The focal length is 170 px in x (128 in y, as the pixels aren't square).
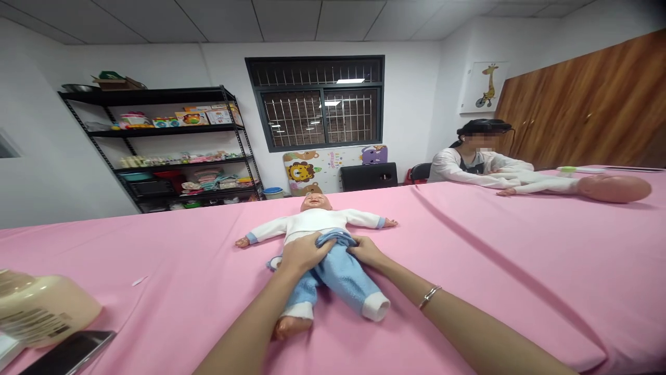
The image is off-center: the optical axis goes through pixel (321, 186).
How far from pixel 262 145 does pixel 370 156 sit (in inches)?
62.05

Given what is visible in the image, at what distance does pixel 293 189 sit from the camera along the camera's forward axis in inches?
99.61

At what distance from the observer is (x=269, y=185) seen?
8.198 ft

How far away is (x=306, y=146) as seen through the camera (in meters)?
2.201

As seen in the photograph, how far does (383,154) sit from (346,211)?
2.390 metres

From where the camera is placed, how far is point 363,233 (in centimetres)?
50.6

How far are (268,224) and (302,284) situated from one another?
10.73 inches

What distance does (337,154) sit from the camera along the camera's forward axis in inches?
93.32

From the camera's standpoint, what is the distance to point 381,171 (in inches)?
98.90

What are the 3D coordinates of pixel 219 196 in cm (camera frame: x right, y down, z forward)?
(-148.4, 18.9, 240.8)

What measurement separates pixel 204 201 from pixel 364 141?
2714 mm

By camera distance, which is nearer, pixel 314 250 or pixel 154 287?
pixel 314 250

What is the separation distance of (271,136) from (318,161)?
770 mm

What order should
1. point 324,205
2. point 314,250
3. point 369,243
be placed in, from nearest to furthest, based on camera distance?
point 314,250 → point 369,243 → point 324,205

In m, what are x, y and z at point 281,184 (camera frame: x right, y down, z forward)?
(-0.600, -0.048, 2.471)

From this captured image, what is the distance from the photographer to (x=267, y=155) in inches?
90.25

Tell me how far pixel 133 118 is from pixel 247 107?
125.1 centimetres

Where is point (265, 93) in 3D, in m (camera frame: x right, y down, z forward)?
(-0.703, -1.535, 2.063)

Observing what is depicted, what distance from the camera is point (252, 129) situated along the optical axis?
88.20 inches

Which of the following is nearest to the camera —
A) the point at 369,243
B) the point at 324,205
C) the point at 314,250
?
the point at 314,250

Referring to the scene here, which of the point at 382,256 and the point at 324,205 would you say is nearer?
the point at 382,256

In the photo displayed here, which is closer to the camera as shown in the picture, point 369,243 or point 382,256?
point 382,256

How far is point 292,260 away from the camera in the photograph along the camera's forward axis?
30.5 centimetres
